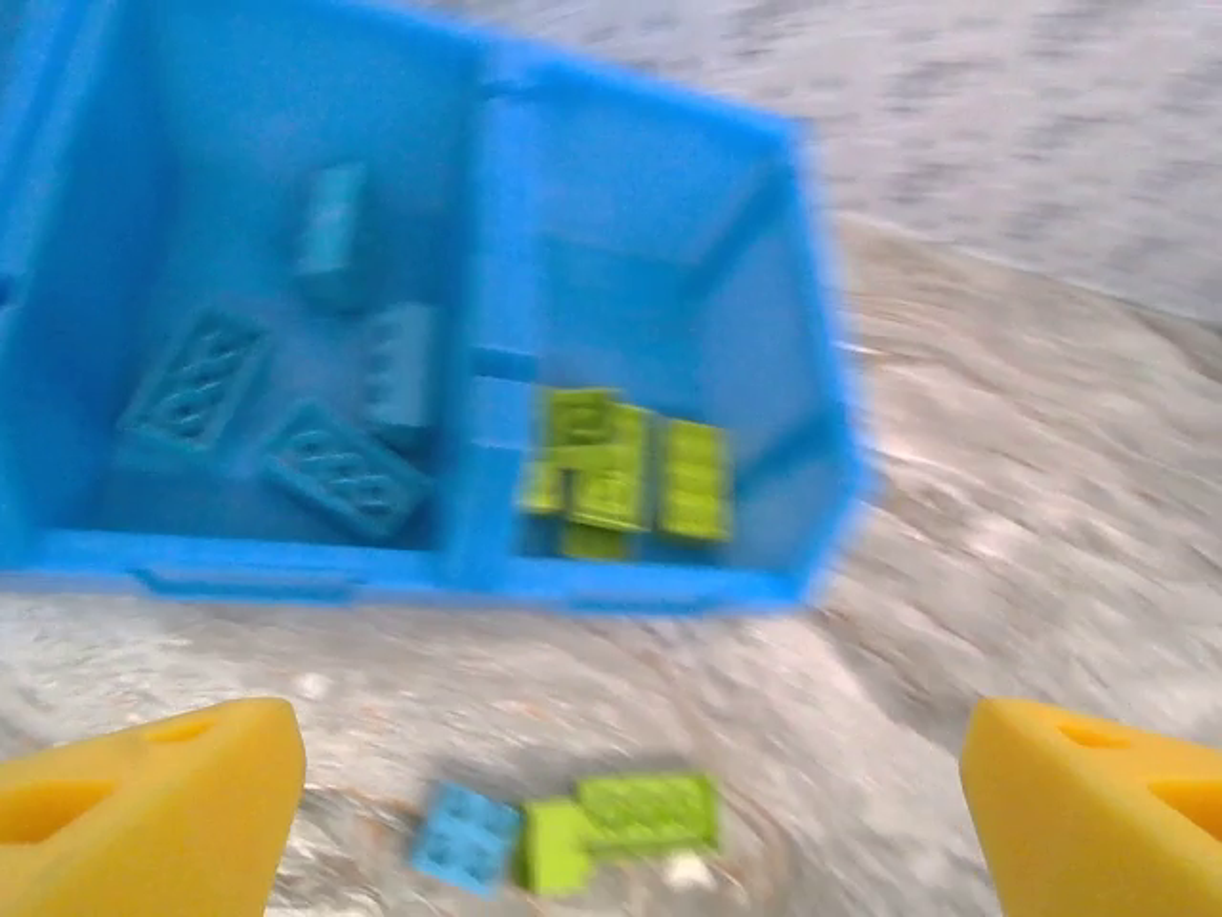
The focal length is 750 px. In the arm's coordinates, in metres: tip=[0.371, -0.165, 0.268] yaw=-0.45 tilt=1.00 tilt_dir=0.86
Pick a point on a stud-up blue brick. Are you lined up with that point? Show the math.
Stud-up blue brick: at (464, 845)
Spot straight below the gripper: (400, 827)
Gap right in the image ≈ 0.023 m
Gap up in the image ≈ -0.007 m
Image right, in the arm's axes = (cos(yaw), sin(yaw)) = (cos(-0.45), sin(-0.45)) = (0.900, -0.435)
Image up, in the arm's axes = (-sin(yaw), cos(yaw)) = (0.435, 0.900)
Move = gap right * image right + gap up * image up = 0.023 * (0.900, -0.435) + (-0.007) * (0.435, 0.900) = (0.018, -0.016) m
Target = tip + move = (0.371, -0.165) + (0.018, -0.016) = (0.389, -0.181) m
Distance to move = sqrt(0.018^2 + (-0.016)^2) = 0.024 m
Lined up (within 0.02 m)? 0.024 >= 0.02, so no
